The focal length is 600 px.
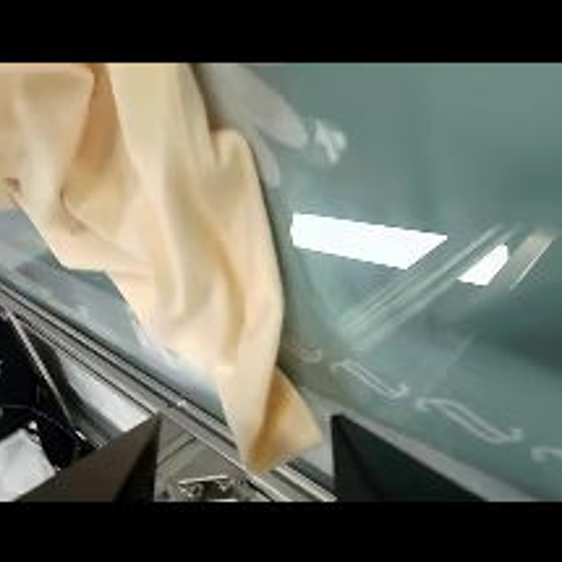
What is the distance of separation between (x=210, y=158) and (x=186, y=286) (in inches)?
2.07

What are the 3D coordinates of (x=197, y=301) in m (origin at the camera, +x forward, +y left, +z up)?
(0.243, 0.034, -0.009)

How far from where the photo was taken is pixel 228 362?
0.893 feet

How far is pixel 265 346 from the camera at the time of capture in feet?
0.827

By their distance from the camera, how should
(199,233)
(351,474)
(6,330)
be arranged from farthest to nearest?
(6,330) → (199,233) → (351,474)

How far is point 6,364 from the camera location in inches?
22.61

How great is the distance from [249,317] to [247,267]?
0.084ft

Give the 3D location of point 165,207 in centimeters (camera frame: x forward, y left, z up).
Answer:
(21.0, 4.0, 2.6)

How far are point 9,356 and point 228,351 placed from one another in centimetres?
39.4

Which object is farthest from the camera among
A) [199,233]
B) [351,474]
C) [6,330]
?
[6,330]

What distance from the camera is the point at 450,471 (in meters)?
0.221

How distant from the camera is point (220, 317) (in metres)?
0.250

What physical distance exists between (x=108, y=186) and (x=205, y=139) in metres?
0.073

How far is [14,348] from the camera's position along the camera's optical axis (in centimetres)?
57.4

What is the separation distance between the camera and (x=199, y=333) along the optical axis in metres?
0.264

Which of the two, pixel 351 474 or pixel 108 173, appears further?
pixel 108 173

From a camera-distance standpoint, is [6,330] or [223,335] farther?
[6,330]

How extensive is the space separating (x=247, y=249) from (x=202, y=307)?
3.5cm

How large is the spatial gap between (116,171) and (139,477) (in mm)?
140

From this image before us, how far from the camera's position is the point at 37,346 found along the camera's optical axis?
0.585m

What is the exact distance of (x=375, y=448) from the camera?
0.164 m

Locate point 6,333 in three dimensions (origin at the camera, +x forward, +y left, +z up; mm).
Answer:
(569, 268, -51)

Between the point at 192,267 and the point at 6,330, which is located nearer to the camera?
the point at 192,267
